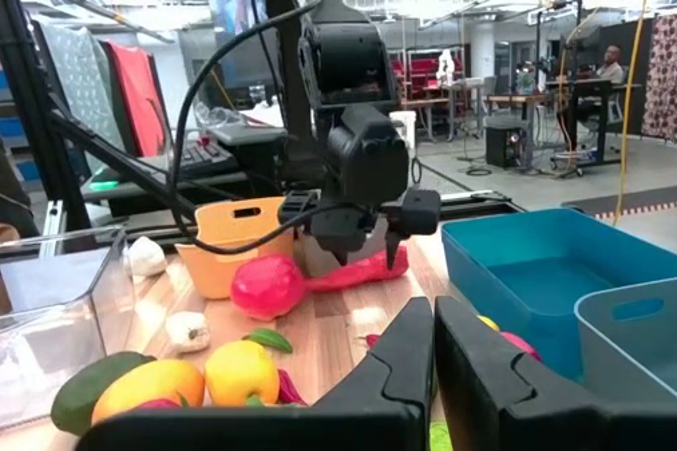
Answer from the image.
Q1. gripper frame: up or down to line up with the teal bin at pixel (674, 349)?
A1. down

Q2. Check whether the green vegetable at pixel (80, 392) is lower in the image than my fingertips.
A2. yes

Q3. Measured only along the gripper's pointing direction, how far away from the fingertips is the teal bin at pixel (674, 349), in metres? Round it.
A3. 0.21

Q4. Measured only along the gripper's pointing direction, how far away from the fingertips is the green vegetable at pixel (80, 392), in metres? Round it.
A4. 0.16

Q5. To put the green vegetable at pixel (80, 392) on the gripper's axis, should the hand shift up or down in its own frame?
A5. down

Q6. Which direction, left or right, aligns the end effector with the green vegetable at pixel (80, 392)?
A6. left

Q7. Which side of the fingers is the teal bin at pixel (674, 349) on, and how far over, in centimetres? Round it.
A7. right 22

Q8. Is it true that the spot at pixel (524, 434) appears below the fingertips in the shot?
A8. yes

